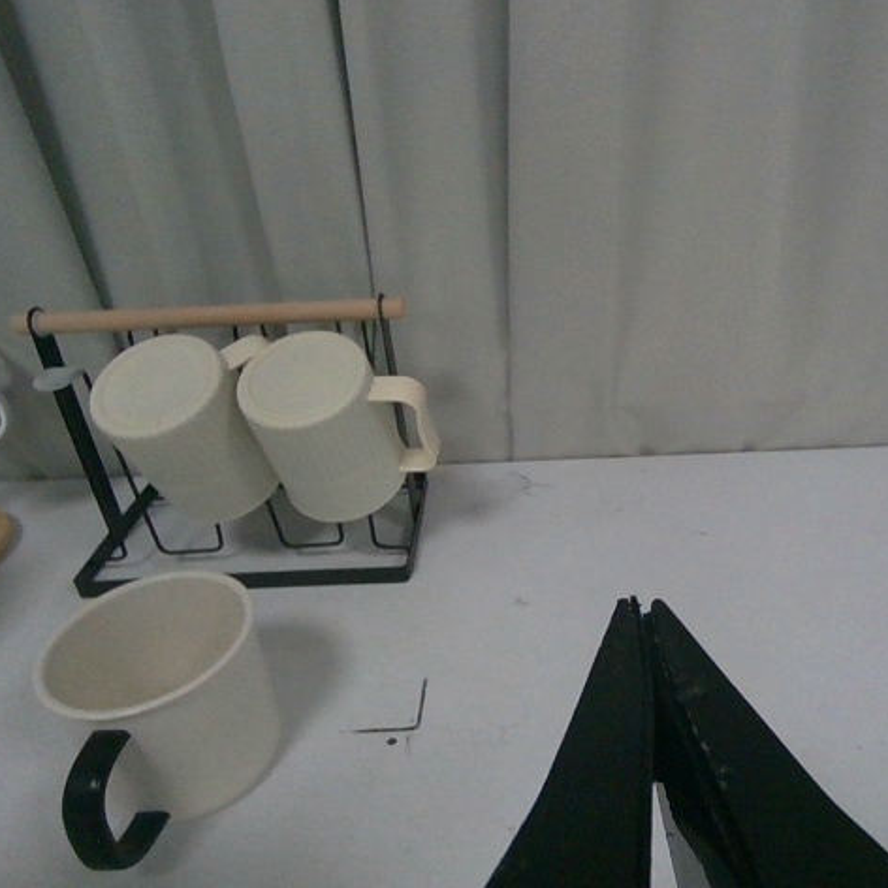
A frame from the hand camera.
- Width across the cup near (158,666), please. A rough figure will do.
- 8 centimetres.
